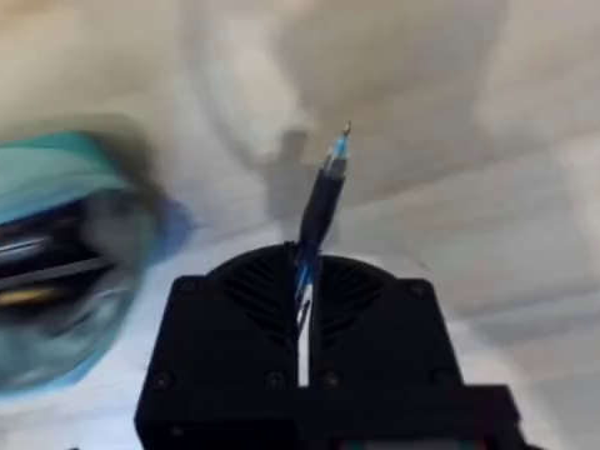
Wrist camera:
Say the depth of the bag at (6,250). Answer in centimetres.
23.3 cm
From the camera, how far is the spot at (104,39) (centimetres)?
20.8 cm
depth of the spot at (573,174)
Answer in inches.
8.6 in
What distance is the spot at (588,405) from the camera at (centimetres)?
29.1 cm
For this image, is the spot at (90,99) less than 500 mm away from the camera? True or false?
true
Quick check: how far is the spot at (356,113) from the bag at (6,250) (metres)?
0.189 m
